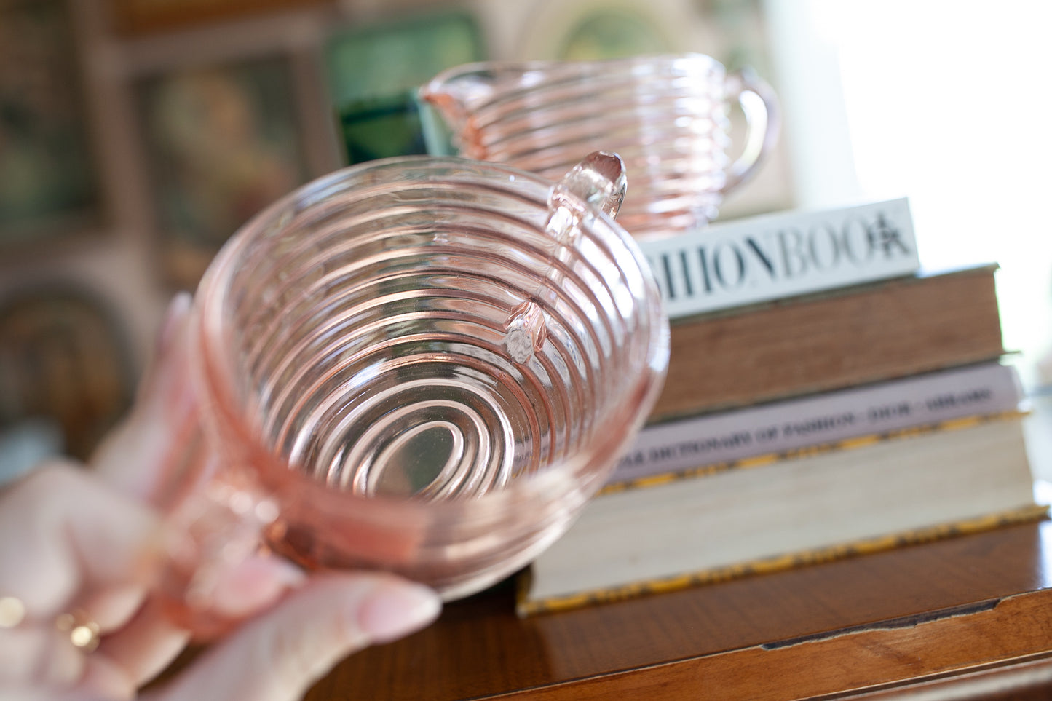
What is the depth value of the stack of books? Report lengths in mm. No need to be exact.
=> 386
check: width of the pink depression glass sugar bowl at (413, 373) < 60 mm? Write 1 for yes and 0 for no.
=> 0
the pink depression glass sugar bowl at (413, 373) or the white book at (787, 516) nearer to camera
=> pink depression glass sugar bowl
